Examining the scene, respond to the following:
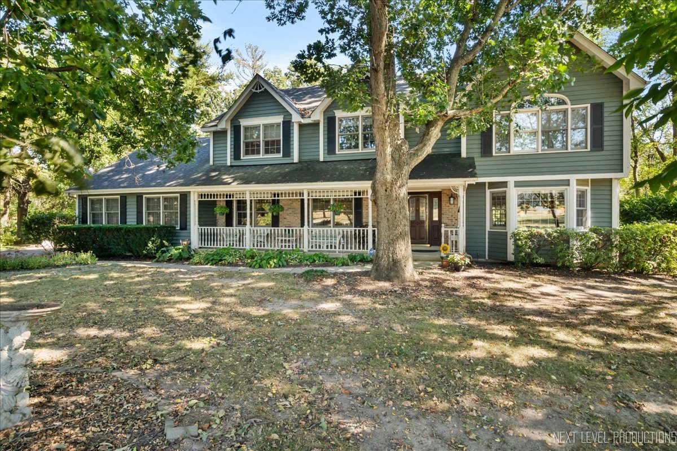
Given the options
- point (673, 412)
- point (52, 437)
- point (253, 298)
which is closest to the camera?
point (52, 437)

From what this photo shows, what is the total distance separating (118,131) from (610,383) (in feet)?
33.4

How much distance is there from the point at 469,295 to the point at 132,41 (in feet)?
24.0

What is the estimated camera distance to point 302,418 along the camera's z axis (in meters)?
3.13

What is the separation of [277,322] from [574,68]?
1231 cm

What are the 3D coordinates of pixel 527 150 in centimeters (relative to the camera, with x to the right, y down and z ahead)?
(640, -255, 1200)

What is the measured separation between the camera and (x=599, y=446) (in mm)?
2799

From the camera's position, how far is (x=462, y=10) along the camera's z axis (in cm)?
886

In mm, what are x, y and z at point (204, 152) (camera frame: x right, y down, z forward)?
(-6673, -3653, 17609)

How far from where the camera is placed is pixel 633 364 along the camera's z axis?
419cm

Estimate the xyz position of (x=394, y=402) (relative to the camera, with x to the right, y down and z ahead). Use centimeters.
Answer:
(53, 170, 340)

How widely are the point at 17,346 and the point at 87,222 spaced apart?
16275 millimetres

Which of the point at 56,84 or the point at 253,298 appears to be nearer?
the point at 56,84

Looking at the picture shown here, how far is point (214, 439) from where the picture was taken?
2816 mm

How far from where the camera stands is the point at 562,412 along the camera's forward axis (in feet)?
10.6

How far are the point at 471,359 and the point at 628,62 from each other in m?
3.34

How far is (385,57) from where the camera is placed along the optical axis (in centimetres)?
927

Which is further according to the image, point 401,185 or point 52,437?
point 401,185

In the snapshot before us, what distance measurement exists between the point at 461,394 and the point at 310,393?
151cm

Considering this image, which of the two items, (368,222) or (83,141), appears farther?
(368,222)

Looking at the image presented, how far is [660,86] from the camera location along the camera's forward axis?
7.73 feet

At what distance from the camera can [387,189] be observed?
28.0 ft

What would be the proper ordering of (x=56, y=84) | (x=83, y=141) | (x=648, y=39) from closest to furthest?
(x=648, y=39) < (x=56, y=84) < (x=83, y=141)
